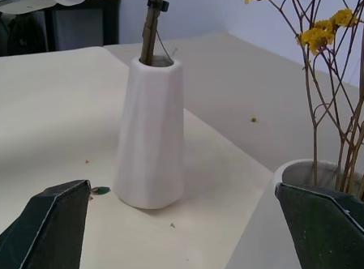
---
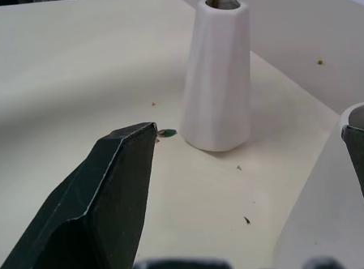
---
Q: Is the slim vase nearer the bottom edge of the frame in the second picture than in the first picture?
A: no
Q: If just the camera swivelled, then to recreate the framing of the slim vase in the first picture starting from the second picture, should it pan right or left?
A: right
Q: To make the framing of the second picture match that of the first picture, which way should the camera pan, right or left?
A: right
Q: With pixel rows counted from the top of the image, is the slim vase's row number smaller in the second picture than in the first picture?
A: yes
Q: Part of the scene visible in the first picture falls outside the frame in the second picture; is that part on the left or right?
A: right
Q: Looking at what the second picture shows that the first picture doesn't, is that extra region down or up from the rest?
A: down
